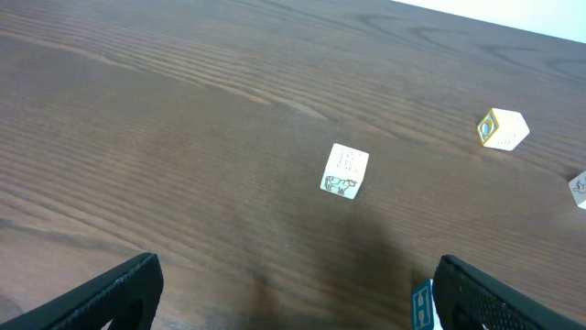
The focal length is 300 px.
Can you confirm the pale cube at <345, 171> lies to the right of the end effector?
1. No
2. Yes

2. Yes

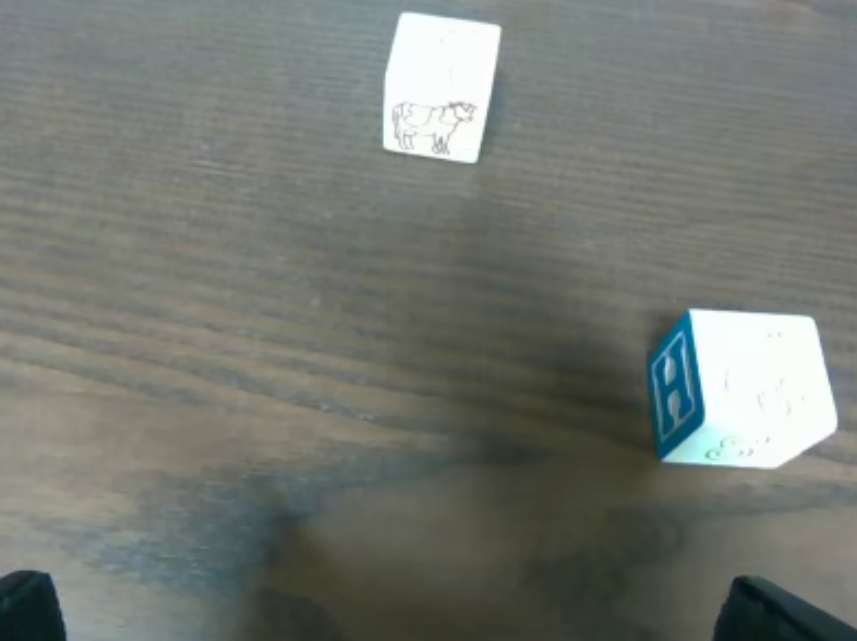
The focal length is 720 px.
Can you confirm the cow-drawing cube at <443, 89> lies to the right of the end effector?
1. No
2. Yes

2. Yes

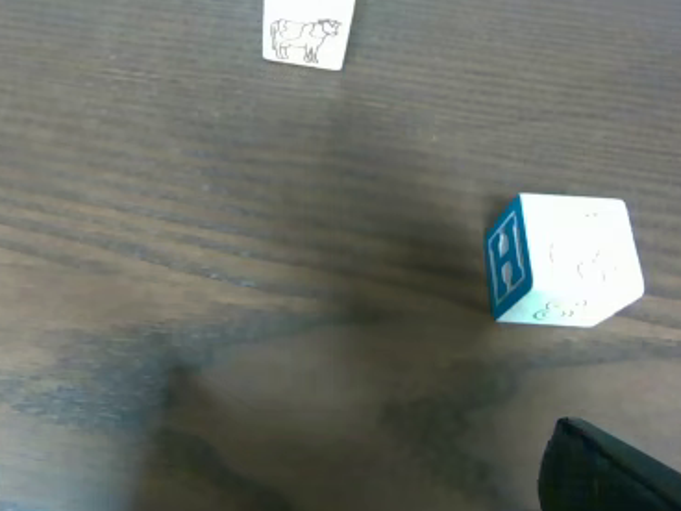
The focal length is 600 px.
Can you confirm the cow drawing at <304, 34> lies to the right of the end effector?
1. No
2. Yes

2. Yes

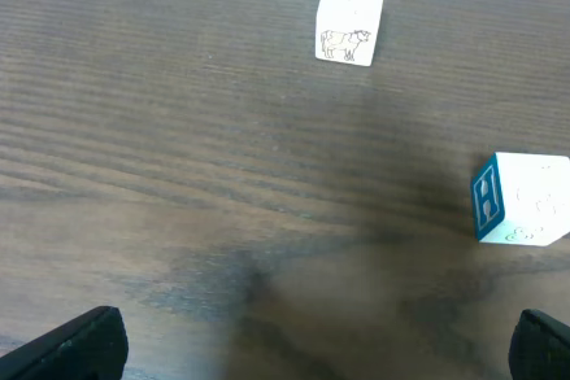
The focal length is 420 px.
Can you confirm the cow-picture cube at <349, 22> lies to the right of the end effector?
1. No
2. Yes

2. Yes

